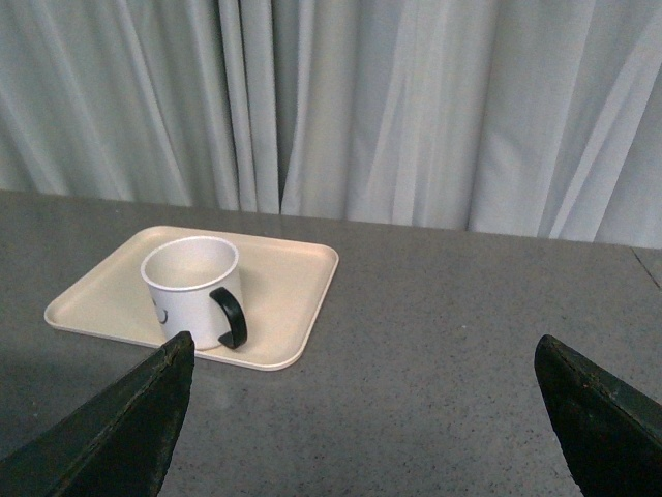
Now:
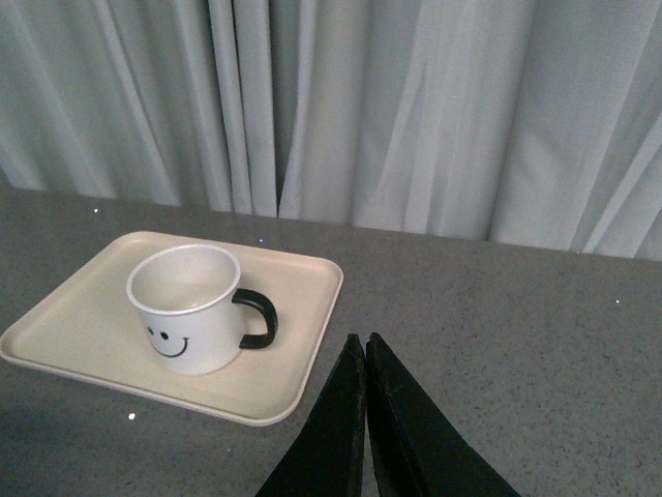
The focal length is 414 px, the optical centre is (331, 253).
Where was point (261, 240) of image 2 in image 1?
[265, 233]
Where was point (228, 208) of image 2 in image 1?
[235, 207]
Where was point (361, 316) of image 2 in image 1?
[354, 290]
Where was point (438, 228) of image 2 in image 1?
[422, 220]
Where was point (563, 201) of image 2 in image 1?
[528, 192]
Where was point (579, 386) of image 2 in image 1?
[539, 340]
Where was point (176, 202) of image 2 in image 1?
[189, 203]
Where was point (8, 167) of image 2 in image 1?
[37, 174]
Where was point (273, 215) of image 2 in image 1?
[276, 212]
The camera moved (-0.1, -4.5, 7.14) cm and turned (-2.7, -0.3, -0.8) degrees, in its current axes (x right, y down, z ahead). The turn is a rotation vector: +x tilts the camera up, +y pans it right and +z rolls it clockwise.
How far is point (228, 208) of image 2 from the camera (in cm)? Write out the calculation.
Same point in image 1: (235, 207)
Lens distortion: small
With the camera's turn undone = (235, 207) rotated by (2.7, 0.3, 0.8) degrees = (237, 186)
Parallax in y = 186 − 208 = -22 px
Pixels from centre = 186 − 253 = -67 px
Depth = (focal length × move down − pixels from centre × move ahead) ÷ parallax = (414 × (-4.5) − (-67) × 7.14) ÷ (-22) = (-1863 − (-478.38)) ÷ (-22) = -1384.62 ÷ (-22) = 62.9 cm
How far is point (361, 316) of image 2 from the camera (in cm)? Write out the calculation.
Same point in image 1: (354, 290)
Lens distortion: small
With the camera's turn undone = (354, 290) rotated by (2.7, 0.3, 0.8) degrees = (356, 271)
Parallax in y = 271 − 316 = -45 px
Pixels from centre = 271 − 253 = 18 px
Depth = (focal length × move down − pixels from centre × move ahead) ÷ parallax = (414 × (-4.5) − 18 × 7.14) ÷ (-45) = (-1863 − 128.52) ÷ (-45) = -1991.52 ÷ (-45) = 44.3 cm
